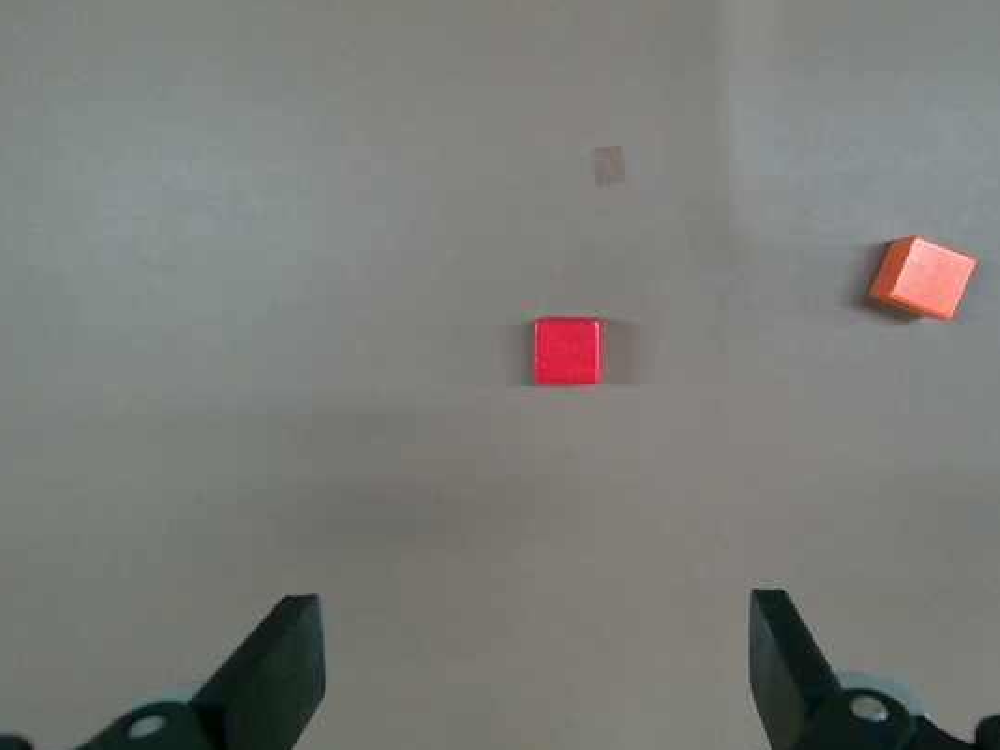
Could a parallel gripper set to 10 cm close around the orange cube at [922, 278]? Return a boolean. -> True
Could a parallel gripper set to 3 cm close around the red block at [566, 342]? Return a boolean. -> False
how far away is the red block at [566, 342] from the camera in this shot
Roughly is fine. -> 55 cm
